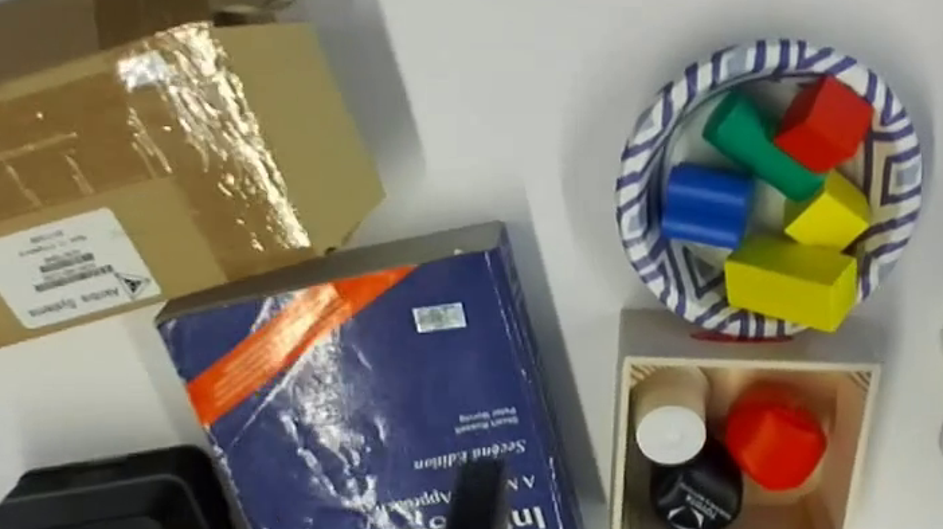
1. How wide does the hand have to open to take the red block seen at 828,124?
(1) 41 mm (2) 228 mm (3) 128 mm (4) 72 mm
1
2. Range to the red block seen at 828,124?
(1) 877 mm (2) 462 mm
2
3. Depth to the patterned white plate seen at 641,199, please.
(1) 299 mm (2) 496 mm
2
